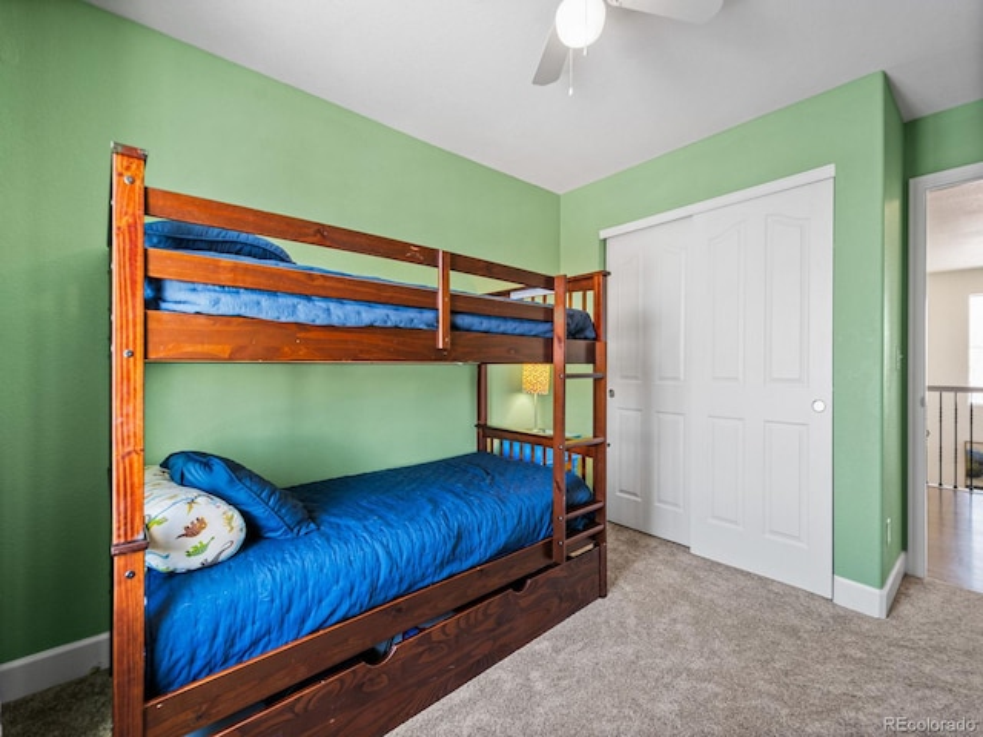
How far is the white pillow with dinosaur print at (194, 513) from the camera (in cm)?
121.4
